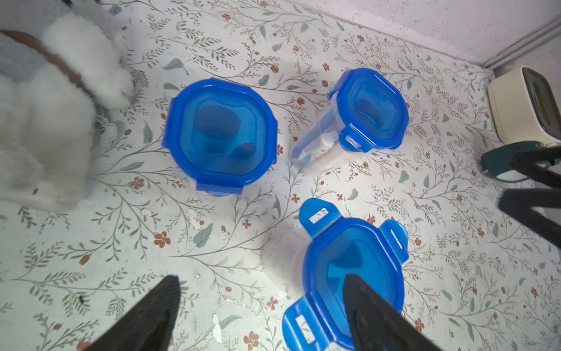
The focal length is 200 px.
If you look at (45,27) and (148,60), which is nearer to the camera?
(45,27)

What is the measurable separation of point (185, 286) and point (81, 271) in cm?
11.3

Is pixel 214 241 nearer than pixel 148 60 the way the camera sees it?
Yes

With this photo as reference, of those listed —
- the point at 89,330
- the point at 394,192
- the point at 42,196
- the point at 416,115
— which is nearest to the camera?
the point at 42,196

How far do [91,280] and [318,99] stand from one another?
0.408 meters

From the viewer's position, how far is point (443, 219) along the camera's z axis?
1.222 feet

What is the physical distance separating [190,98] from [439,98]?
0.574 metres

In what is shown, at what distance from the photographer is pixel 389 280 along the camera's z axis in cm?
15.3

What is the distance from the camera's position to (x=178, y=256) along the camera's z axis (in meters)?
0.245

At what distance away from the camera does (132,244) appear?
0.236 metres

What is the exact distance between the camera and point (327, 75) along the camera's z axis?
0.387m

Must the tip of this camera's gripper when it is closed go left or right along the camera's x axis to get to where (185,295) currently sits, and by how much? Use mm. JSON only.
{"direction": "left", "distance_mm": 98}

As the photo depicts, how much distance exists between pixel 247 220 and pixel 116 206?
0.534 ft

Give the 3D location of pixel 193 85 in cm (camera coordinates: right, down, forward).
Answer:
(-5.8, -6.5, 15.5)

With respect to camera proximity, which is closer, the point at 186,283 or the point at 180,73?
the point at 186,283

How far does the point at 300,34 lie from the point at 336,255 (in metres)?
0.406

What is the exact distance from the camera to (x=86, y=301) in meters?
0.212

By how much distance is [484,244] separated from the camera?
0.384 metres

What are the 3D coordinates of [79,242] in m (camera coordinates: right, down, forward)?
(-0.213, 0.073, 0.223)

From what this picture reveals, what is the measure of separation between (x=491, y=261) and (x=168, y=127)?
0.592m

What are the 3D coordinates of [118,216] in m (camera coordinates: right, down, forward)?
(-0.180, 0.049, 0.239)

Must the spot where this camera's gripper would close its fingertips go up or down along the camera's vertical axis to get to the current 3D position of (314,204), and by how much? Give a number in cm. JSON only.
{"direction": "up", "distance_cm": 2.7}

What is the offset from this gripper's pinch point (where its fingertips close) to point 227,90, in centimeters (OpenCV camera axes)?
(-3.3, -11.5, 6.7)

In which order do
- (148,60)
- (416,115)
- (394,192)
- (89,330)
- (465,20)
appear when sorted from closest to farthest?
1. (89,330)
2. (148,60)
3. (394,192)
4. (416,115)
5. (465,20)

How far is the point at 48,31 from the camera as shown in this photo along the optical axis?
178 millimetres

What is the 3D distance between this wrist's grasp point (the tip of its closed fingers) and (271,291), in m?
0.194

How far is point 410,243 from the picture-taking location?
13.33 inches
